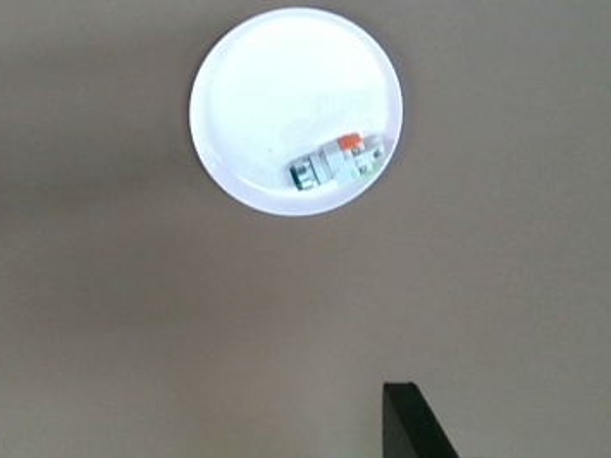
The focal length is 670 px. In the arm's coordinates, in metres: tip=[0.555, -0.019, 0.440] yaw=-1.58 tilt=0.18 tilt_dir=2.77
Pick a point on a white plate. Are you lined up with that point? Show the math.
White plate: at (271, 93)
Going straight down, the gripper lands at: (244, 82)
Gap right in the picture ~ 0.022 m
Gap up in the picture ~ -0.011 m
Picture right, in the arm's axes = (cos(yaw), sin(yaw)) = (cos(-1.58), sin(-1.58)) = (-0.009, -1.000)
Picture up, in the arm's axes = (-sin(yaw), cos(yaw)) = (1.000, -0.009)
Move = gap right * picture right + gap up * picture up = 0.022 * (-0.009, -1.000) + (-0.011) * (1.000, -0.009) = (-0.011, -0.022) m
New position = tip + move = (0.555, -0.019) + (-0.011, -0.022) = (0.544, -0.041) m
Length of the move = sqrt((-0.011)**2 + (-0.022)**2) = 0.025 m
Lined up (within 0.02 m)? 0.025 >= 0.02, so no
